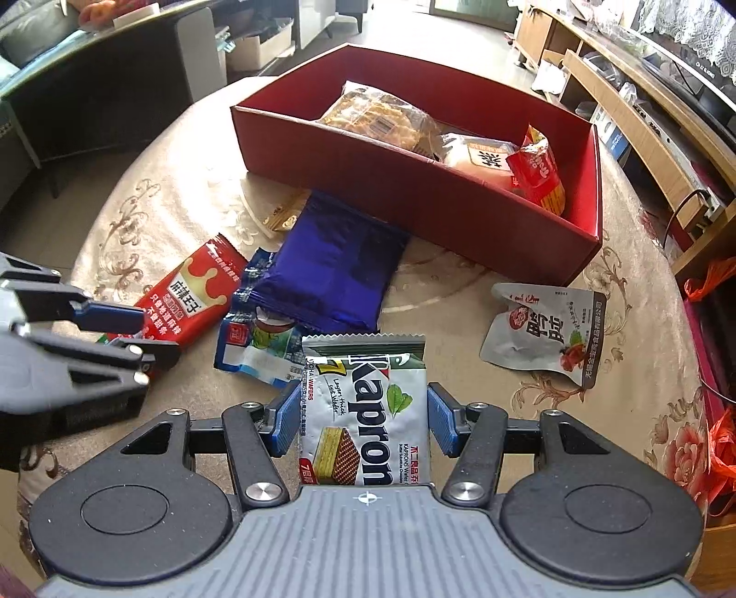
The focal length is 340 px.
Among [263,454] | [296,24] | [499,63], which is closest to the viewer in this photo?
[263,454]

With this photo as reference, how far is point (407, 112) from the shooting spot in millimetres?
257

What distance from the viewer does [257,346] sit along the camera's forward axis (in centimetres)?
18.9

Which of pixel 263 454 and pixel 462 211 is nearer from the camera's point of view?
pixel 263 454

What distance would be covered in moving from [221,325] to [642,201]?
819 millimetres

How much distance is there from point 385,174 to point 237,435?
7.25 inches

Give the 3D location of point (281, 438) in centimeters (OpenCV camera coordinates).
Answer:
(-2.5, 3.8, 9.5)

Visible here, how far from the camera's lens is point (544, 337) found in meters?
0.20

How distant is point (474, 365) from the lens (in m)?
0.20

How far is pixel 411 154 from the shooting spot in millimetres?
190

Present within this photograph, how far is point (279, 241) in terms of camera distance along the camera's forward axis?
0.24m

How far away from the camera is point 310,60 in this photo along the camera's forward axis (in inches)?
10.44

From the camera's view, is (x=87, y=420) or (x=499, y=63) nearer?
(x=87, y=420)

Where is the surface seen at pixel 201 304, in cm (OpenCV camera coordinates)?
(-10.5, -0.4, 20.0)

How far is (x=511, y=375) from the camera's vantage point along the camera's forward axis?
200mm

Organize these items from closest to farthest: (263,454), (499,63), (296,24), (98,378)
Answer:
(263,454)
(98,378)
(296,24)
(499,63)

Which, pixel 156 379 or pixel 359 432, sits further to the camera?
pixel 156 379

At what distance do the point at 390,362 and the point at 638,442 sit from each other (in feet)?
0.66

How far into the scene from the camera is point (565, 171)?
28.3cm

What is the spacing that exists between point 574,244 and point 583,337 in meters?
0.07

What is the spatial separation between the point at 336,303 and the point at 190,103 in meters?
0.53

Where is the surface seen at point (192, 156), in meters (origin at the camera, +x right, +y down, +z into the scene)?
(-0.179, -0.158, 0.292)

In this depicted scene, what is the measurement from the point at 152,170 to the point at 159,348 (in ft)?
0.77
